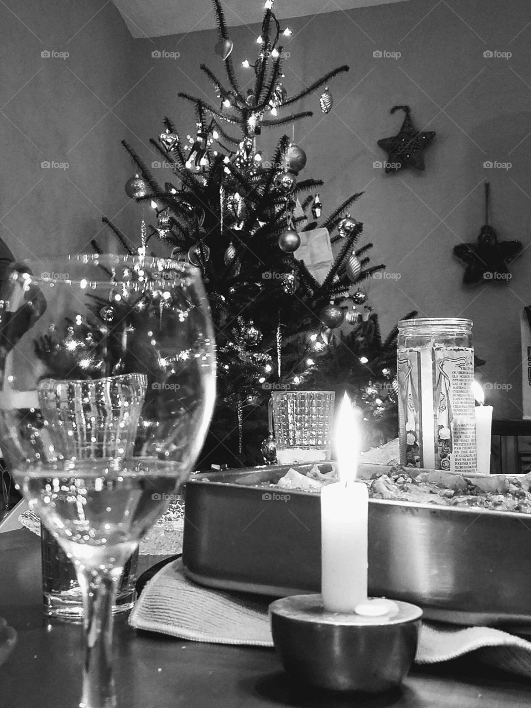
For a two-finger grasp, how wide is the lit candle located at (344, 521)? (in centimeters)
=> 2.4 cm
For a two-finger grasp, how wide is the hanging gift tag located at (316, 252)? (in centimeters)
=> 6.7 cm
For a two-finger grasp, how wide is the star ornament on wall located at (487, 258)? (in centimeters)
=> 15.8 cm
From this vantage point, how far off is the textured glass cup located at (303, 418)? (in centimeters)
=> 120.3 cm
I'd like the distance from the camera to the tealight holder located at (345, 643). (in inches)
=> 23.4 in
